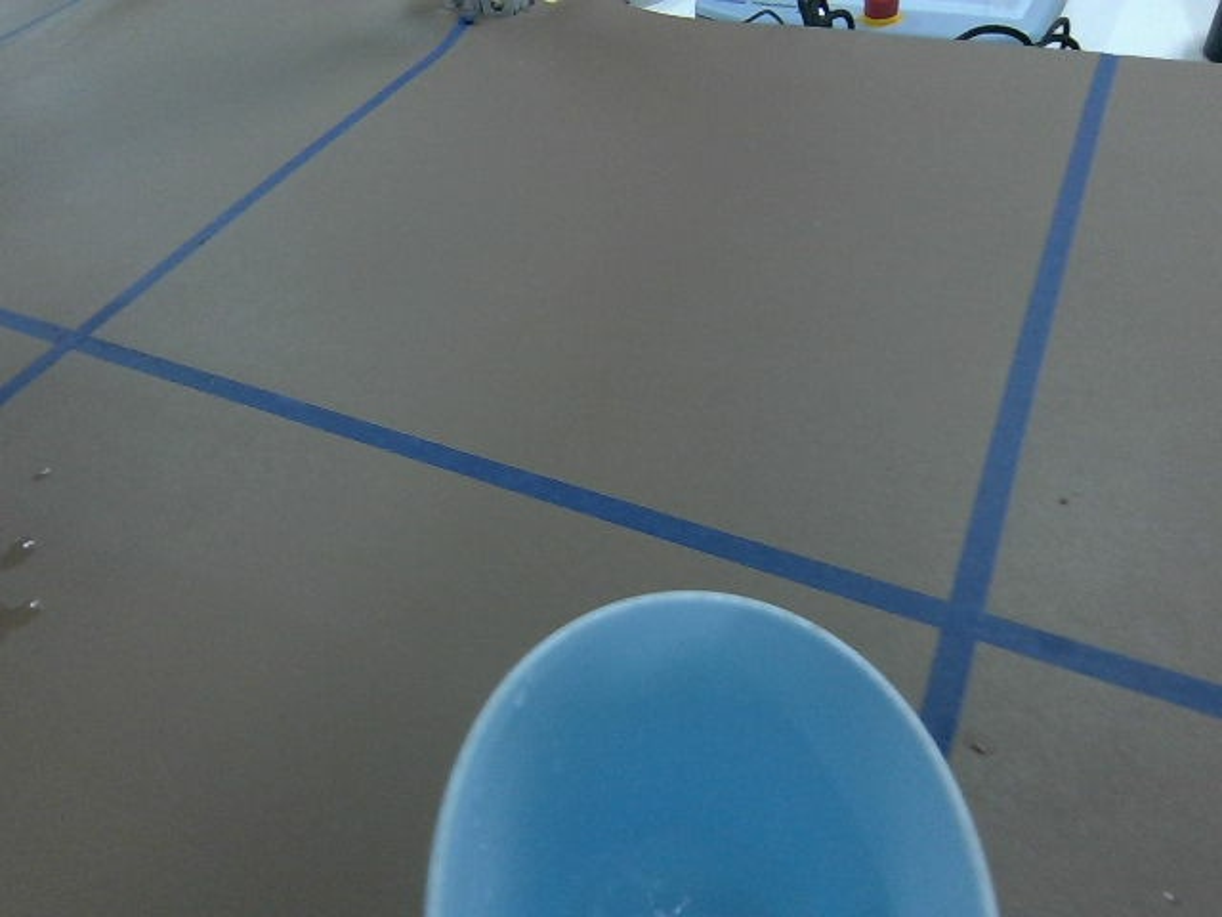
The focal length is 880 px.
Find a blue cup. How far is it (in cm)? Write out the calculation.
Location: (600, 755)
Edges: (461, 754), (938, 754)
Size in pixels = 938 − 461 = 477 px
True size ≈ 8.4 cm
Distance from the camera = focal length × true size / size in pixels = 880 × 8.4 / 477 = 15.5 cm
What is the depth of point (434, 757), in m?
0.249
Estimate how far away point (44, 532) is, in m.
0.320
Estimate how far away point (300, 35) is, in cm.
58.1
